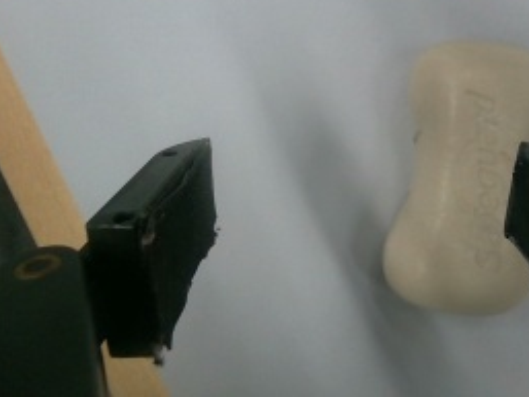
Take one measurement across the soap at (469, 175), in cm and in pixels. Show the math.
Real size ≈ 9.1 cm
Edge pixels: (452, 310), (487, 43)
Apparent size = √((487 − 452)² + (310 − 43)²) = 269 px
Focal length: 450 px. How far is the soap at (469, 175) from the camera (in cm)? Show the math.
Depth = focal length × real size ÷ apparent size = 450 × 9.1 ÷ 269 = 15.2 cm
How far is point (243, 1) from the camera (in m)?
0.177
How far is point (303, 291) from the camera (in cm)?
17.6
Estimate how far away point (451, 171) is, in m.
0.145
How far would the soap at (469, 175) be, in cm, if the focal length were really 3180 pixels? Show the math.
Depth = focal length × real size ÷ apparent size = 3180 × 9.1 ÷ 269 = 107.6 cm
